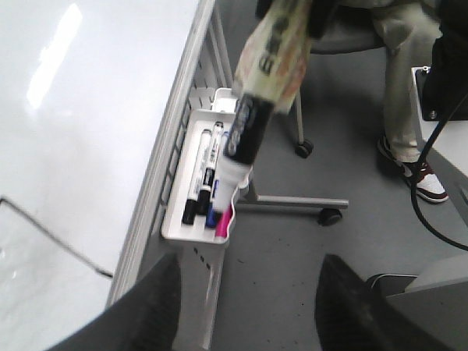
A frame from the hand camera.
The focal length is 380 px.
the marker near (196, 183) left/right from fingers = Left: 6.5cm.
the marker near (196, 183) offset from fingertips along pointing direction = 37.9cm.
